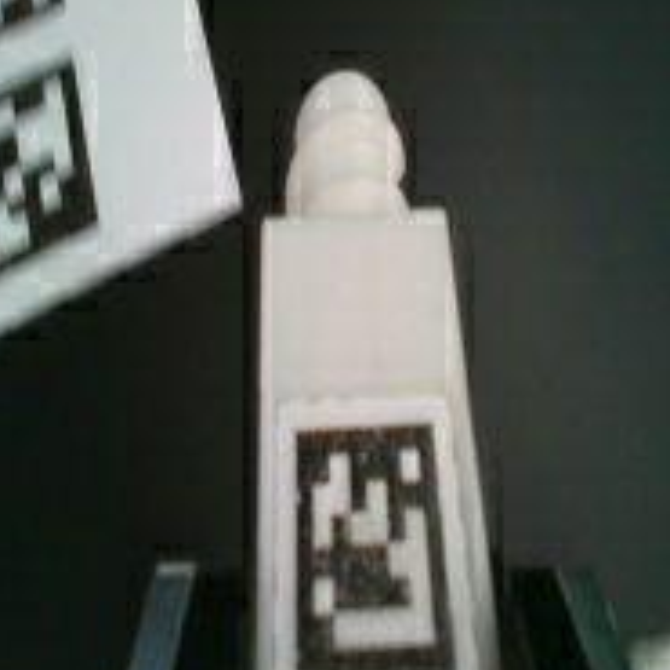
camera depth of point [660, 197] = 0.226 metres
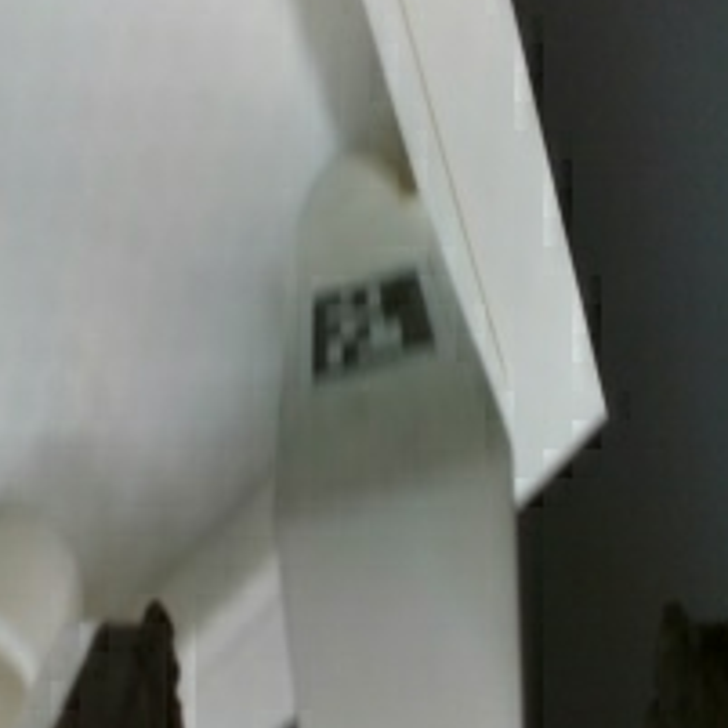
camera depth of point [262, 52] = 0.147 metres
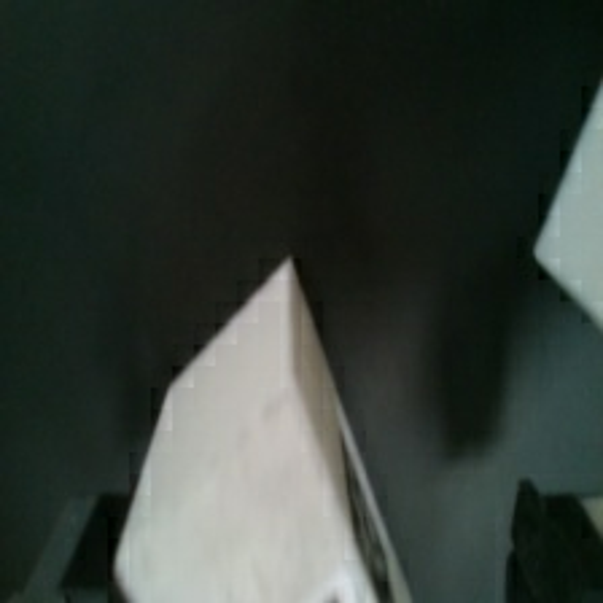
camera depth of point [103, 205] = 0.083 metres
